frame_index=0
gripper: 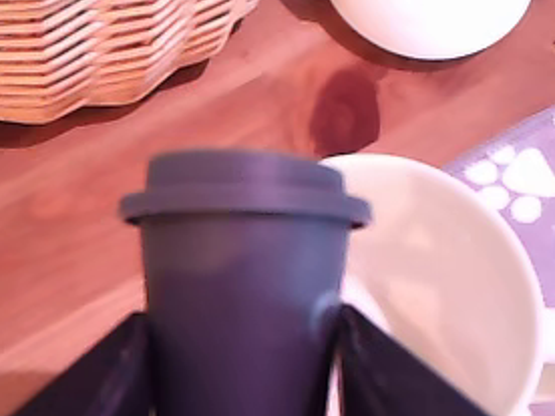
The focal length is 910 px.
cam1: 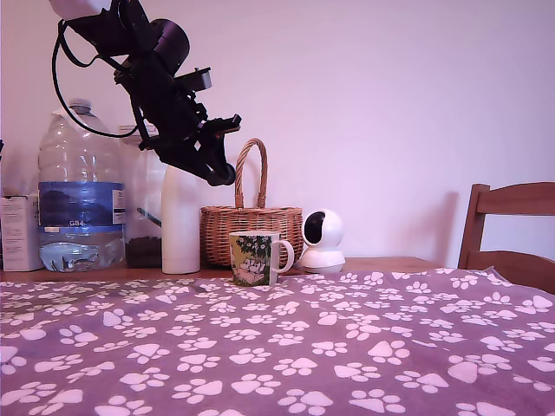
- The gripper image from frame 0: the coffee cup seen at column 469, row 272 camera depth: 25.4cm
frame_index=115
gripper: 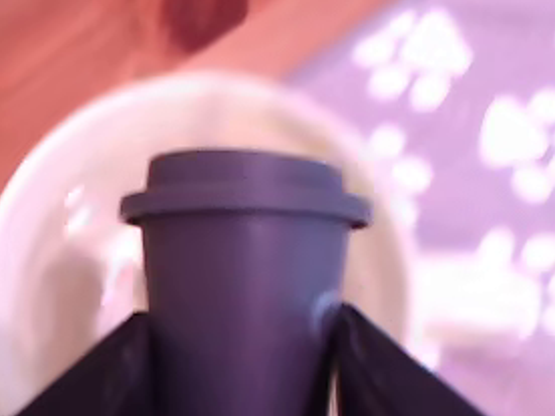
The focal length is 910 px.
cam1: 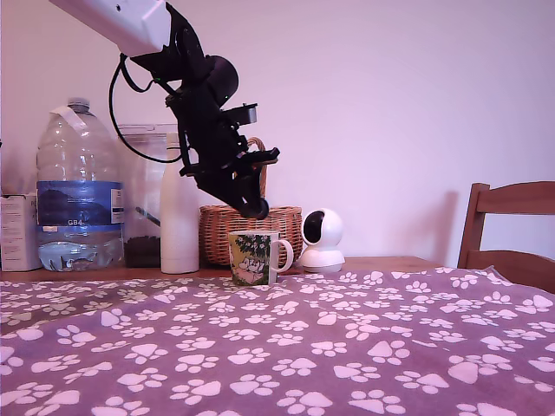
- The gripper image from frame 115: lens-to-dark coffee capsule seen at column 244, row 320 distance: 11.3cm
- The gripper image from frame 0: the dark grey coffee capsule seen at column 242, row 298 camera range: 11.3cm
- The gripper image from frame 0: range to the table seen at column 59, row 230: 31.7cm
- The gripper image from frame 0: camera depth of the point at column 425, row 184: 25.0cm
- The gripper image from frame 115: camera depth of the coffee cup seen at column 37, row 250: 20.5cm
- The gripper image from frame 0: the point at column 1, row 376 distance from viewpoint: 29.3cm
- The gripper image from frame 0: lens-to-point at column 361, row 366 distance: 11.3cm
